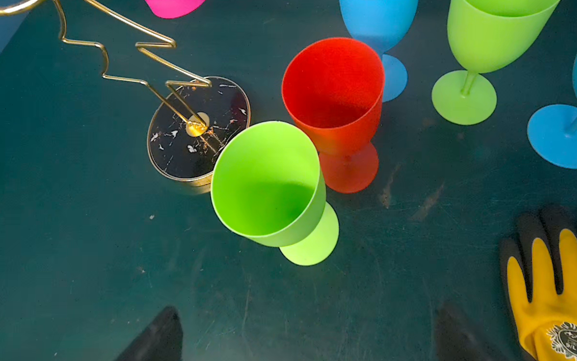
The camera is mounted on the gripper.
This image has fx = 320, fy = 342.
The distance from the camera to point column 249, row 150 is 272 mm.
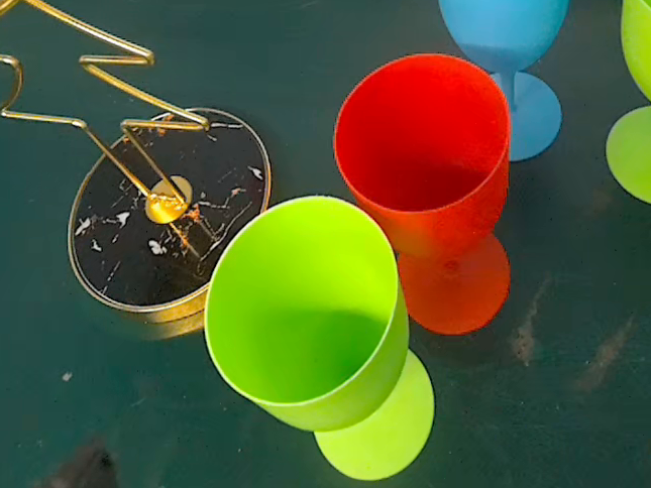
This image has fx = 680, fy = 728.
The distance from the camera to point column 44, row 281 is 538 mm.
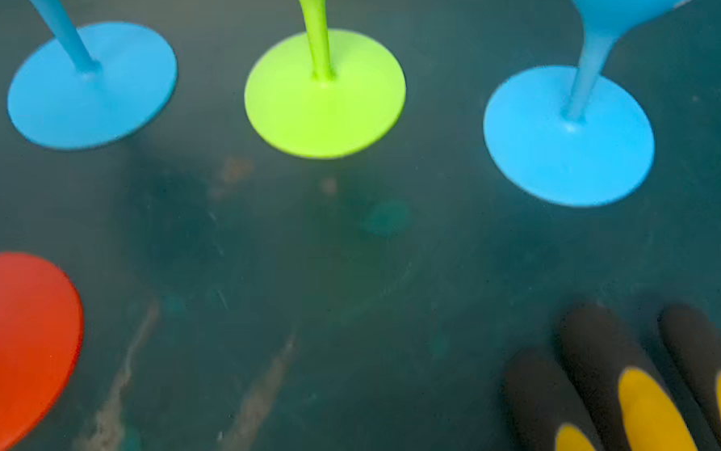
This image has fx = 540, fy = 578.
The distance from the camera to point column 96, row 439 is 185 mm.
